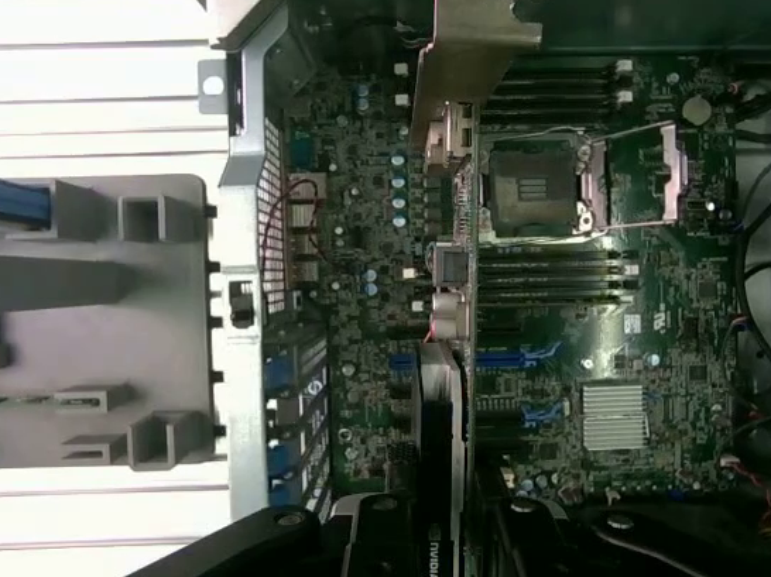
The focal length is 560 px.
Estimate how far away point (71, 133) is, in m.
0.397
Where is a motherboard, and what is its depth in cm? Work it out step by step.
Position in the image: (603, 162)
Edge pixels: (305, 294), (728, 271)
Apparent span = sqrt((728 - 305)**2 + (294 - 271)**2) = 424 px
True span ~ 29.2 cm
Depth = focal length * true span / apparent span = 560 * 29.2 / 424 = 38.6 cm
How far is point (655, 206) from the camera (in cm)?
38.2
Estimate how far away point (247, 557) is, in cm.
8.6
